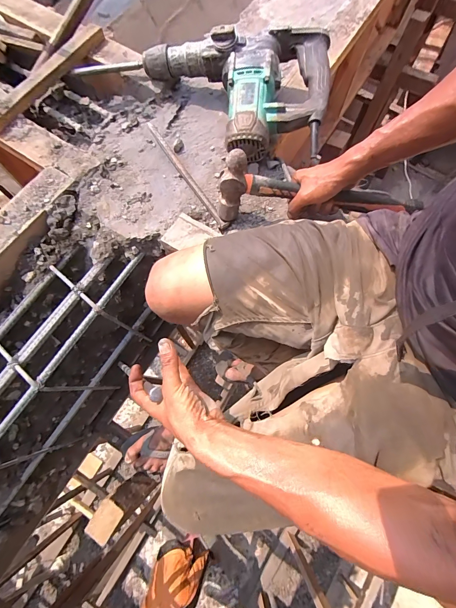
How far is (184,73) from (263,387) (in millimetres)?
636

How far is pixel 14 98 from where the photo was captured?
23.24 inches

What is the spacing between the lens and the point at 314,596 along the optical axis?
1896 mm

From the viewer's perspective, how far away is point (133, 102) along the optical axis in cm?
67.6

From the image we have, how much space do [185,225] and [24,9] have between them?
2.248ft

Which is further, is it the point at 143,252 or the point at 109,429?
the point at 109,429

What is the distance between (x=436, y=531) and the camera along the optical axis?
22.6 centimetres

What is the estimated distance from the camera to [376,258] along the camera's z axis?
38.5 cm

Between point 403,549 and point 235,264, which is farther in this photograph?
point 235,264

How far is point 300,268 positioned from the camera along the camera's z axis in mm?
396

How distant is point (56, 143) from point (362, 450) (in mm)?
730

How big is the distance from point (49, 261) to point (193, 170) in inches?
12.73

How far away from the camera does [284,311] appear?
1.318 ft

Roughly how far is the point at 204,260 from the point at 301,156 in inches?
31.47

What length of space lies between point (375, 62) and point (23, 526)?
1.901 metres

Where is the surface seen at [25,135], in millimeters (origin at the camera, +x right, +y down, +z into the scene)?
(-397, -331, 595)

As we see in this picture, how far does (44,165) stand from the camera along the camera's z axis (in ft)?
1.890

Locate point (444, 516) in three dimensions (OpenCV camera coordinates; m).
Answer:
(0.175, 0.172, 0.231)

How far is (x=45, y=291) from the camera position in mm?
571

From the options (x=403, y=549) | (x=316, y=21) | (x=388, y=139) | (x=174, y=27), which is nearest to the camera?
(x=403, y=549)

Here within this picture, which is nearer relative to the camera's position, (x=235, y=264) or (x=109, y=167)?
(x=235, y=264)

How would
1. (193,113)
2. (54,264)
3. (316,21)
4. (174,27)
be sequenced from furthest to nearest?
(174,27) > (316,21) > (193,113) > (54,264)

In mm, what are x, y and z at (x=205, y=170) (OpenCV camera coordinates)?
(-45, -267, 594)
